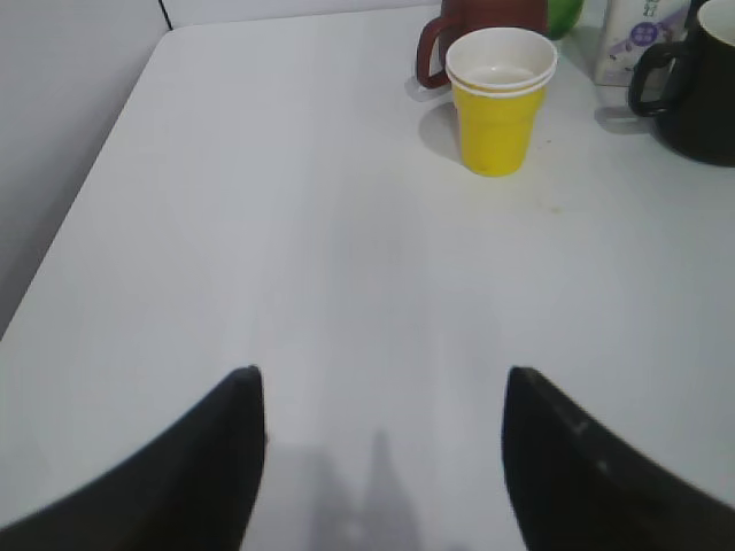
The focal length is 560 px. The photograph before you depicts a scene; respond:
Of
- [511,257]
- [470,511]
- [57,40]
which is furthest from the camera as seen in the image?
[57,40]

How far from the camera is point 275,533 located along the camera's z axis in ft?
0.876

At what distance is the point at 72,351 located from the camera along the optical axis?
0.350m

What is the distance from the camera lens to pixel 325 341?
13.17 inches

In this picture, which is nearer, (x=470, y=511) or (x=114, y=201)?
(x=470, y=511)

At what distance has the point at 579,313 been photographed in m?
0.328

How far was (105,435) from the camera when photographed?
31.0 centimetres

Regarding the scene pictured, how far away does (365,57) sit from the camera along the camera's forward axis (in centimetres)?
54.7

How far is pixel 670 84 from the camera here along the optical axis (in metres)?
0.401

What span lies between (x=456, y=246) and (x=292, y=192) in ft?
0.441

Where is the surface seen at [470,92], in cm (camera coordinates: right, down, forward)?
(6.7, -10.7, 36.8)

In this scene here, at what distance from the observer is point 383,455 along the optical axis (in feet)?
0.937

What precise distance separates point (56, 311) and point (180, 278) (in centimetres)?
8.1

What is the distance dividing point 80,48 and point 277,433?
433 millimetres

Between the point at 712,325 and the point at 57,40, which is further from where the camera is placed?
the point at 57,40

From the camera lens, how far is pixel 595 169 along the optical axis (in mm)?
407

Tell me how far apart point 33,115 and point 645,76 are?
1.609 ft

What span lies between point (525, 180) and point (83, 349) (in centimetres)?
31.5

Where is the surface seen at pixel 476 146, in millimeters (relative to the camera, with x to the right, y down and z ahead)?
(77, -79, 403)

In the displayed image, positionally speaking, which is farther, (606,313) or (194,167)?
(194,167)

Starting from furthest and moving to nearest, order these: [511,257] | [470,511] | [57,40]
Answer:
[57,40], [511,257], [470,511]

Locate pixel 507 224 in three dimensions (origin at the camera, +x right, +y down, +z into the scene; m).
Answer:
(0.094, -0.022, 0.381)

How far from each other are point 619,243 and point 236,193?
0.896 ft
